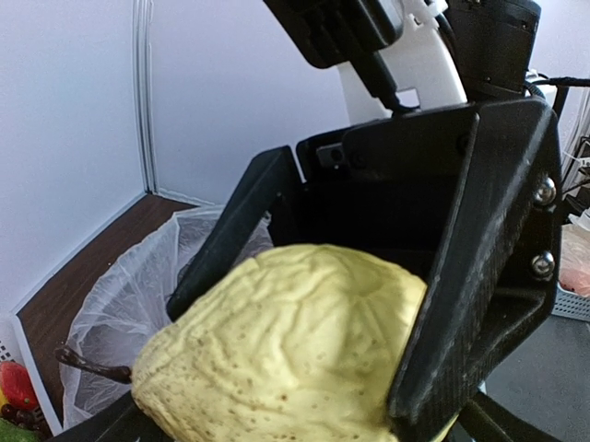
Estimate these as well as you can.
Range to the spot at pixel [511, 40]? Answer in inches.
4.2 inches

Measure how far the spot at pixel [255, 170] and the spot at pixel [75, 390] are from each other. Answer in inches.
6.8 inches

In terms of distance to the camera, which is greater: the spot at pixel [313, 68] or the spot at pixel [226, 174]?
The spot at pixel [226, 174]

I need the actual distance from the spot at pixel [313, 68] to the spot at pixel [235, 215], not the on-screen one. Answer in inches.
22.3 inches

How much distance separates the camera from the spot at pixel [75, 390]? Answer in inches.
5.4 inches

